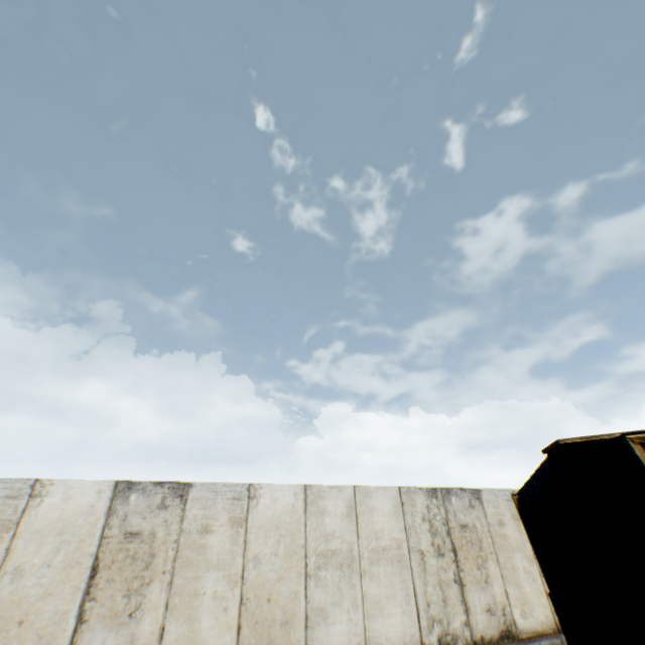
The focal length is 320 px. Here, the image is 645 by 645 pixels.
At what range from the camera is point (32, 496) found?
5504 mm

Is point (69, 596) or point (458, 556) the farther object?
point (458, 556)

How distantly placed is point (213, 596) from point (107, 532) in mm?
2149

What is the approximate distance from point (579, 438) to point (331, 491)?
4881 mm

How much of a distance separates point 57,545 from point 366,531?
18.6ft

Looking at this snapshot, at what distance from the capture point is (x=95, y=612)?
5.05 metres

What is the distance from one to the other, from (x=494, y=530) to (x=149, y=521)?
8025 millimetres

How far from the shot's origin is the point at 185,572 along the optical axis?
568 cm

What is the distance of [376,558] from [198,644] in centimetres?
357

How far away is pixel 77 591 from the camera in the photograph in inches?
201

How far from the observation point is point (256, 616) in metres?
5.70

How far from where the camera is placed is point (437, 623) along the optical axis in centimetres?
664

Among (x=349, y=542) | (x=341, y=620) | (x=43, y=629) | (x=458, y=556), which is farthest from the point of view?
(x=458, y=556)

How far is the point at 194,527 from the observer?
6.05 m

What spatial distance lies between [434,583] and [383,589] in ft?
4.21

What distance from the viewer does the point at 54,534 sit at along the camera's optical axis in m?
5.35

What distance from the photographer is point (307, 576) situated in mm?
6277

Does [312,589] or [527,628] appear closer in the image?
[312,589]

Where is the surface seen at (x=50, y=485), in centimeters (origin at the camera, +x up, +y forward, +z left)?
(-286, 566, 477)

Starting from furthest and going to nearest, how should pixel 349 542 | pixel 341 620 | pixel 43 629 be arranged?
pixel 349 542, pixel 341 620, pixel 43 629

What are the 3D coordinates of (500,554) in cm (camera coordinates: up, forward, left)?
(-569, 790, -436)

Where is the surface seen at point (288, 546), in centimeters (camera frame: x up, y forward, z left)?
(-447, 643, 67)

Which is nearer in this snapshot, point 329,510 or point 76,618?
point 76,618
